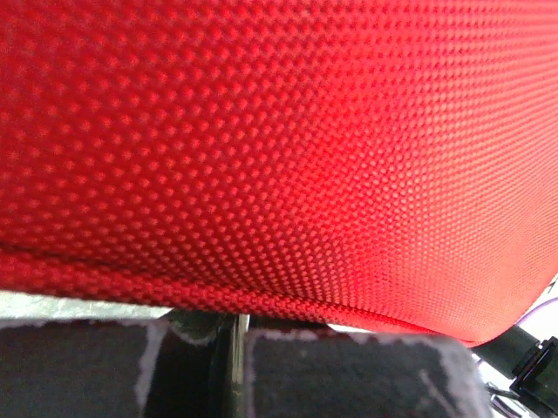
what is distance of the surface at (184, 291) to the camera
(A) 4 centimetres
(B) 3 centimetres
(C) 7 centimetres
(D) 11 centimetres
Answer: (C) 7 centimetres
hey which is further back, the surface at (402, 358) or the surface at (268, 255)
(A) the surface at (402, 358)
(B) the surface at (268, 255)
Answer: (B) the surface at (268, 255)
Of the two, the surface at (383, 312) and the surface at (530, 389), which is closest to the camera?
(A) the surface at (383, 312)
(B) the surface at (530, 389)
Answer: (A) the surface at (383, 312)
